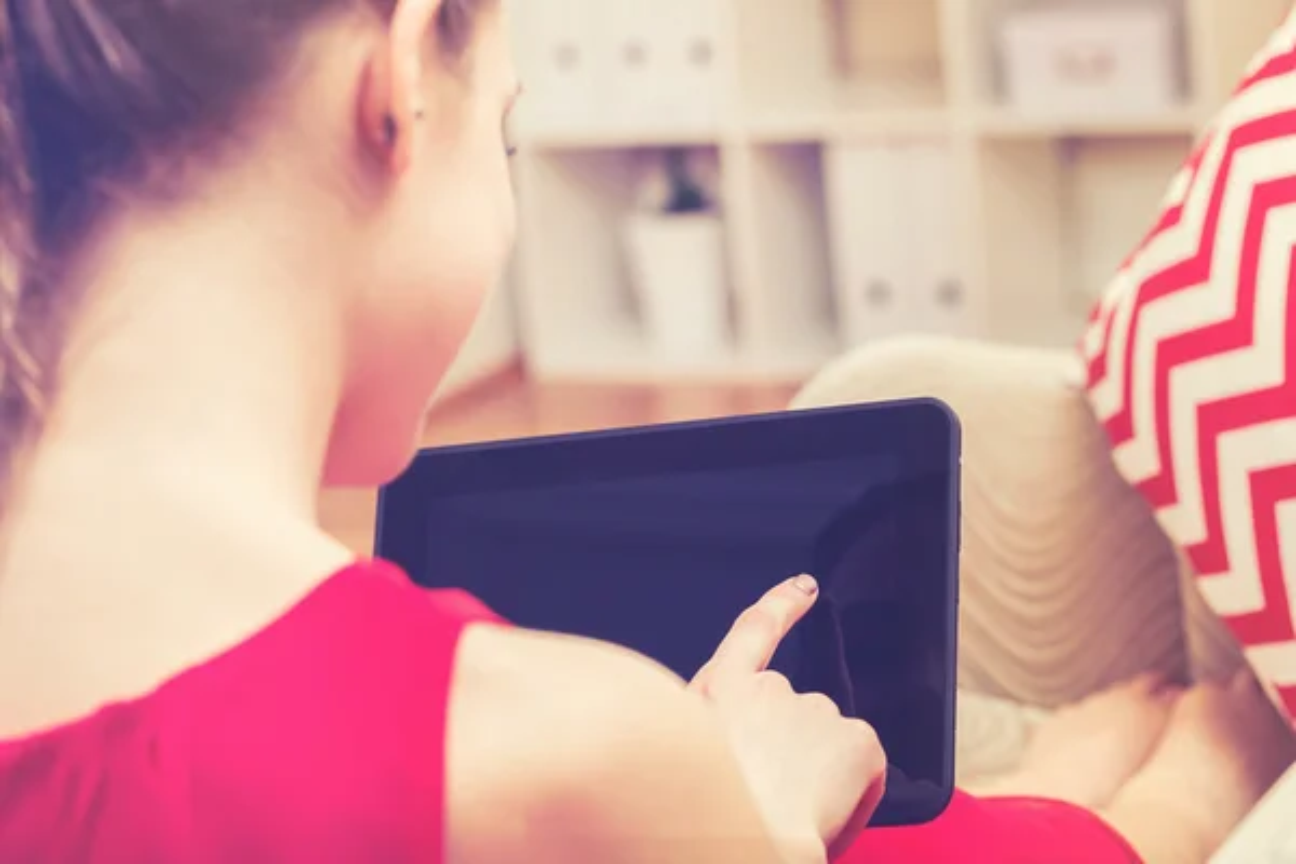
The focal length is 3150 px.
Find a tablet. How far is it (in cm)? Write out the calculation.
Pixel: (722, 551)
Opposite edges: (394, 482), (955, 603)
Apparent span = √((955 - 394)² + (603 - 482)²) = 574 px
Real span ≈ 24.0 cm
Distance from the camera = focal length · real span / apparent span = 3150 · 24.0 / 574 = 131.7 cm
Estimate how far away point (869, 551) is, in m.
1.33
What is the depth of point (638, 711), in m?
1.09
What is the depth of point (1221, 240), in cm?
169.4
